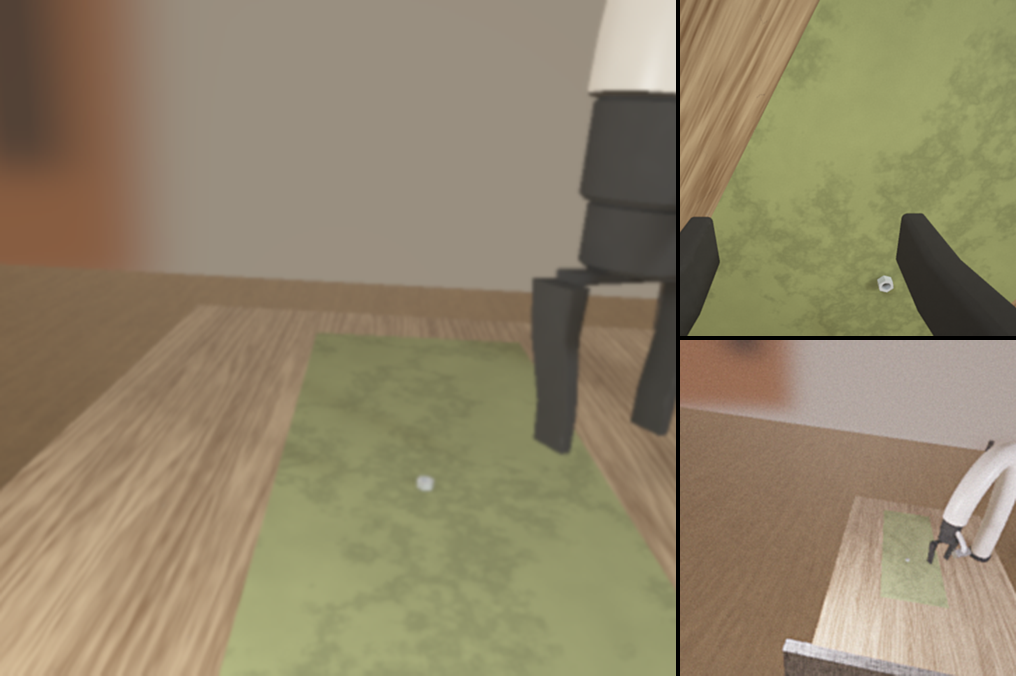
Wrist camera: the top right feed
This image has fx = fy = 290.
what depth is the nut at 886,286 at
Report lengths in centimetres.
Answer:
21.5 cm
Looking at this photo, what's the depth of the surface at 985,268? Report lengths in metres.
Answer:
0.225 m
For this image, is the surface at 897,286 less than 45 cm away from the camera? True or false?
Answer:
true
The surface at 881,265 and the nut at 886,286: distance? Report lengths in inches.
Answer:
0.7 in
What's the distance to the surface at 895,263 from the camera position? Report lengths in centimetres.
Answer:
21.0 cm
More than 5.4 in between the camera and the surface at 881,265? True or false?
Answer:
true
